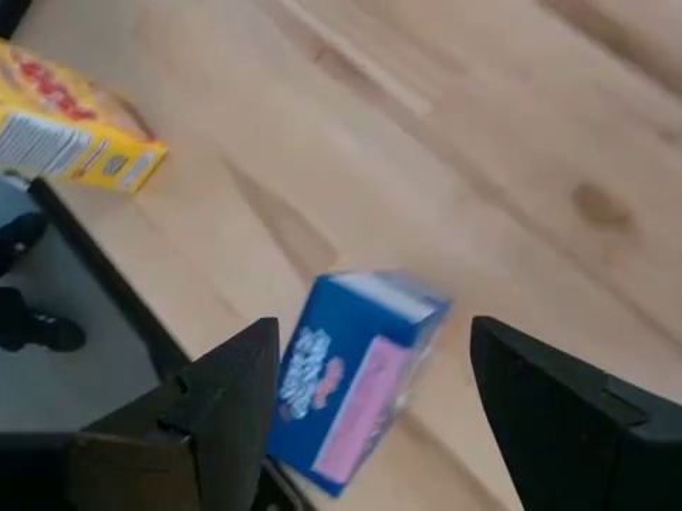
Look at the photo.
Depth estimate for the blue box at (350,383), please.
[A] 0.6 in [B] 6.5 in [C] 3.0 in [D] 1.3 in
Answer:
[B]
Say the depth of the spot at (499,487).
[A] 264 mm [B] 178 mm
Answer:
[A]
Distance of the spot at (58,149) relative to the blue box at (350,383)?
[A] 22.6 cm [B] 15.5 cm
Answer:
[A]
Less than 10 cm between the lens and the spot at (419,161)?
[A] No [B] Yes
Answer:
[A]
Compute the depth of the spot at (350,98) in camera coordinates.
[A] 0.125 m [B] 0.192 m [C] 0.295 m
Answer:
[C]
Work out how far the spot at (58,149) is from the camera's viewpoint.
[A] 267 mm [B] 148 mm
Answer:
[A]
